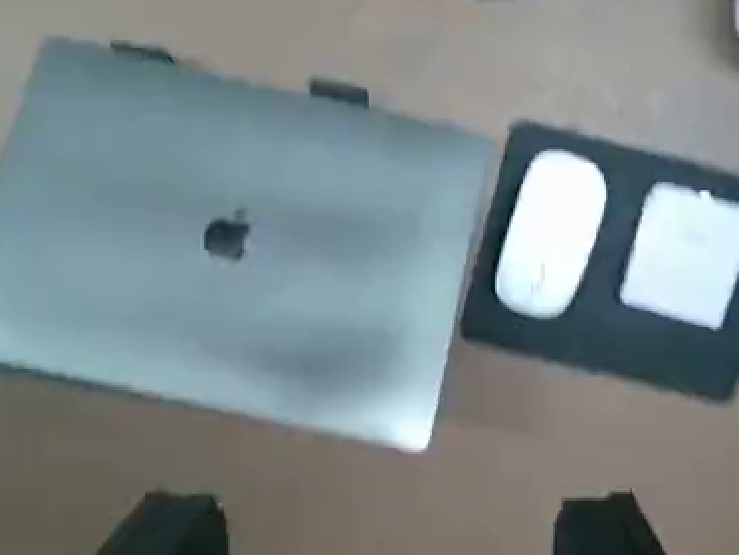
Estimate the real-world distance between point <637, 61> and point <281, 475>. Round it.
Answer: 39 cm.
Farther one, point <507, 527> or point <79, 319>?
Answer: Point <507, 527>.
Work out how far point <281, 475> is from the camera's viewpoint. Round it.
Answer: 59 cm.
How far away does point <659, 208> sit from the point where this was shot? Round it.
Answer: 53 cm.
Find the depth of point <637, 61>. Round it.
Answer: 52 cm.
